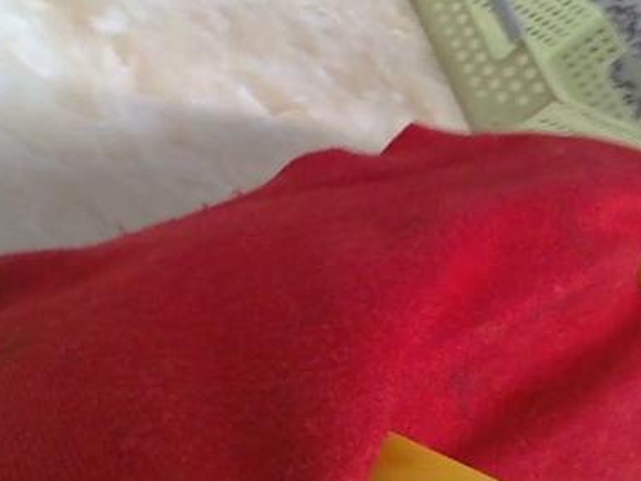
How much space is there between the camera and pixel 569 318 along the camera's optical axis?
0.492 feet

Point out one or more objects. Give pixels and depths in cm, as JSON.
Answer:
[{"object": "t-shirt", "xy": [293, 364], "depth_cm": 7.2}, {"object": "basket", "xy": [529, 44], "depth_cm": 51.4}]

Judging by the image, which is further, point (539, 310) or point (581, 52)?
point (581, 52)

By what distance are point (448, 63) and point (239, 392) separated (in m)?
0.558

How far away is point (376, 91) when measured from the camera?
0.493 meters

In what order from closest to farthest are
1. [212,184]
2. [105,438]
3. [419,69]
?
[105,438]
[212,184]
[419,69]

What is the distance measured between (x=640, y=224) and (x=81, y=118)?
23.8 centimetres

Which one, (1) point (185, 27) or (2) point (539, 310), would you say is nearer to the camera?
(2) point (539, 310)

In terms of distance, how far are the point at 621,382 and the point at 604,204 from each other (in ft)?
0.141

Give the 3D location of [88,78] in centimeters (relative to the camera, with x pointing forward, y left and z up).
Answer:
(31.7, 11.2, 7.9)

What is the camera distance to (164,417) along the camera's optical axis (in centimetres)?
6.4

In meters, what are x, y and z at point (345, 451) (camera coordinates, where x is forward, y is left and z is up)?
(0.064, -0.002, -0.020)

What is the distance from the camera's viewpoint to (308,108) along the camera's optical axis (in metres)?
0.424

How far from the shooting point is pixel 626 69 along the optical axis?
739mm

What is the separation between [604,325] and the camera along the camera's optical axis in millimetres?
164

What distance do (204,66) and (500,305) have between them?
0.293 m

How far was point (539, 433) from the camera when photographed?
5.44 inches

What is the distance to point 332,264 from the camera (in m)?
0.091
